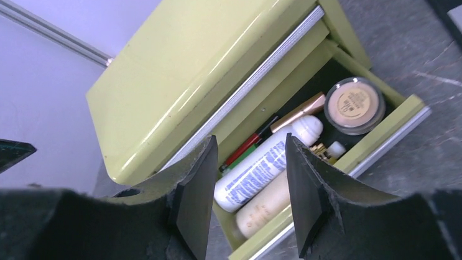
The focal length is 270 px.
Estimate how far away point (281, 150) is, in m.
0.302
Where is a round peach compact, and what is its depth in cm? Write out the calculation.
Position in the image: (355, 102)
Endpoints: (334, 126), (374, 86)
Span in the image = √((374 - 334)² + (126 - 86)²) = 57 px
Actual span ≈ 6.0 cm
Distance = focal length · actual span / span in the image = 270 · 6.0 / 57 = 28.4 cm
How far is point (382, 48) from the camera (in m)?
0.344
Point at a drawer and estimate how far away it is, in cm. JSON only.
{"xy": [296, 61], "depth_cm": 29.7}
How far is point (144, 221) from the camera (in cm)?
5.0
